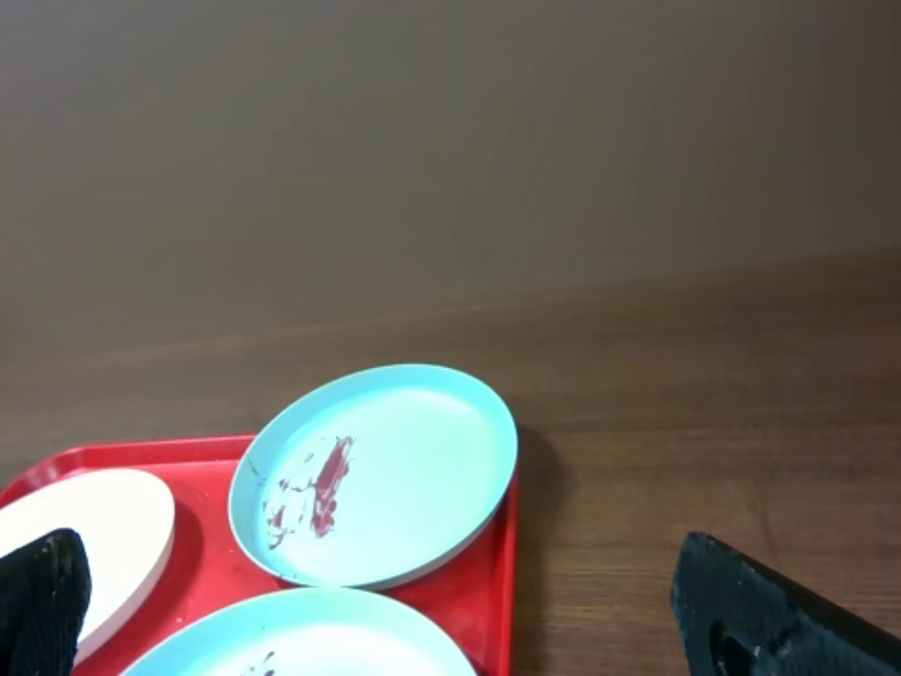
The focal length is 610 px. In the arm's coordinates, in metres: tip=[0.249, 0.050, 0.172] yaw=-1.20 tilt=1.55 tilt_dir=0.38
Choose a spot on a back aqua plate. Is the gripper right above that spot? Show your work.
Back aqua plate: at (378, 468)
Spot straight below the gripper: below the image
Gap right in the image ~ -0.045 m
Gap up in the image ~ 0.246 m
Image right, in the arm's axes = (cos(yaw), sin(yaw)) = (cos(-1.20), sin(-1.20)) = (0.362, -0.932)
Image up, in the arm's axes = (-sin(yaw), cos(yaw)) = (0.932, 0.362)
Move = gap right * image right + gap up * image up = -0.045 * (0.362, -0.932) + 0.246 * (0.932, 0.362) = (0.213, 0.131) m
Goal = tip + move = (0.249, 0.050) + (0.213, 0.131) = (0.462, 0.181) m
Length of the move = sqrt(0.213**2 + 0.131**2) = 0.250 m
Lined up (within 0.02 m)? 0.250 >= 0.02, so no
